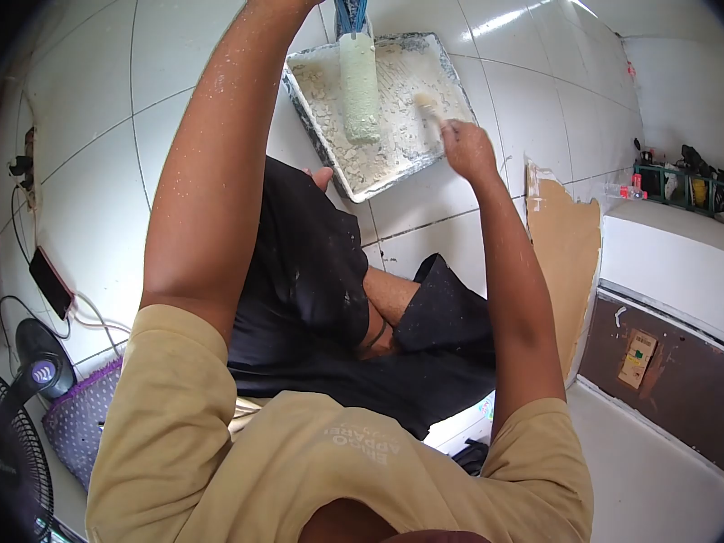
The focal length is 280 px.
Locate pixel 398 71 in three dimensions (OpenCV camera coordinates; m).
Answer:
(0.066, -0.398, 0.445)

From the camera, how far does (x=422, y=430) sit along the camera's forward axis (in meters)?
0.478

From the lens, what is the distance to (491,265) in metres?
0.384

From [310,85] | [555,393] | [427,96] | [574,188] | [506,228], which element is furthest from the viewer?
[574,188]

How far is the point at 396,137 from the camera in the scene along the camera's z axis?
0.484m

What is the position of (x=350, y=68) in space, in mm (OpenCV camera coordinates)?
(-22, -306, 340)

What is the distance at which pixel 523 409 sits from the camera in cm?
24.1

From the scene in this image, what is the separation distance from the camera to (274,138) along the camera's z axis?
43.5 centimetres

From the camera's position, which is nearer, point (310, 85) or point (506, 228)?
point (506, 228)

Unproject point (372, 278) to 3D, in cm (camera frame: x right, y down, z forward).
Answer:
(1.8, 1.2, 49.7)

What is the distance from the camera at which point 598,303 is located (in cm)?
103.1

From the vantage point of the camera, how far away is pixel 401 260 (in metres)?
0.585

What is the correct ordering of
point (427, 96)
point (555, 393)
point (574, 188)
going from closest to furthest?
point (555, 393)
point (427, 96)
point (574, 188)

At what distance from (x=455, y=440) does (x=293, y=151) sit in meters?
1.111

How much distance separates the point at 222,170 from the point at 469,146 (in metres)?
0.366

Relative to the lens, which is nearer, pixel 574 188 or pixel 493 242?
pixel 493 242

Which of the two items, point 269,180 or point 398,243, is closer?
point 269,180

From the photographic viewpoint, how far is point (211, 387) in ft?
0.587

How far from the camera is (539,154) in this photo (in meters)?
0.655

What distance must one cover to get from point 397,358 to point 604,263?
1.219 meters

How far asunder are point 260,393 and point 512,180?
0.742 m

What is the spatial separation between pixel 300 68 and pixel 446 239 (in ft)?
1.547

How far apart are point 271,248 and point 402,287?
28.7cm
